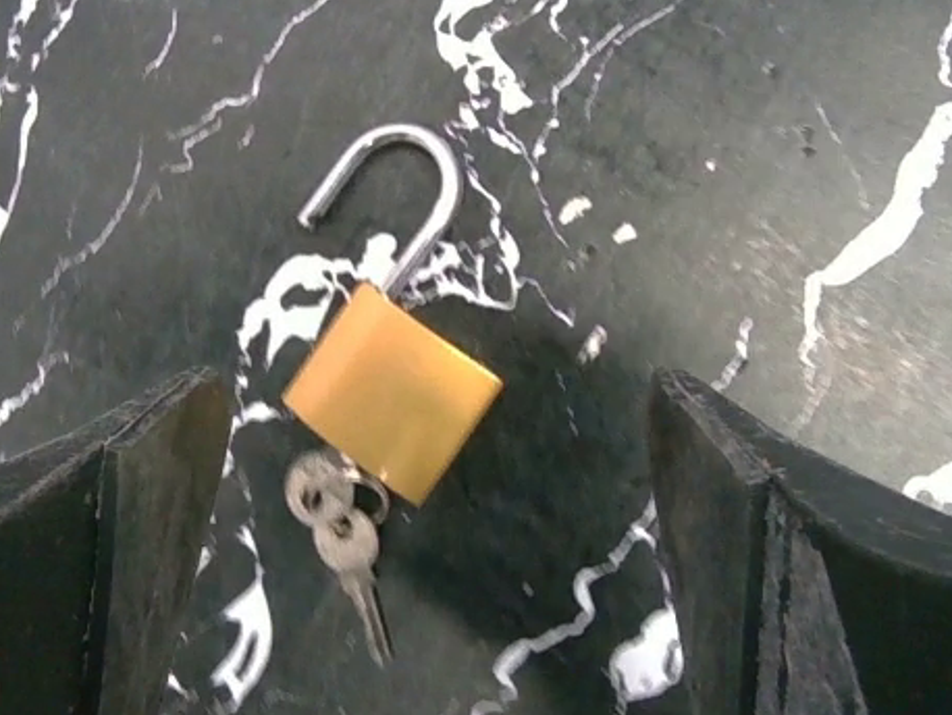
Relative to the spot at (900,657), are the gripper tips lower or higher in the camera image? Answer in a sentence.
The gripper tips are higher in the camera image.
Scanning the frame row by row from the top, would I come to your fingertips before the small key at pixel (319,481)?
Yes.
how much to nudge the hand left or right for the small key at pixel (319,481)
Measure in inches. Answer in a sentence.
The side-to-side move that centers the gripper on the small key at pixel (319,481) is 1.0 inches to the left.
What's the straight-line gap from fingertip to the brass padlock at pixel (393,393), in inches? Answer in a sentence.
The brass padlock at pixel (393,393) lies roughly 1.3 inches from the fingertips.
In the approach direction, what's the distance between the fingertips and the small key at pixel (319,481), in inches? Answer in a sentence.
Only counting the approach direction, the small key at pixel (319,481) is forward of the fingertip plane by 0.3 inches.
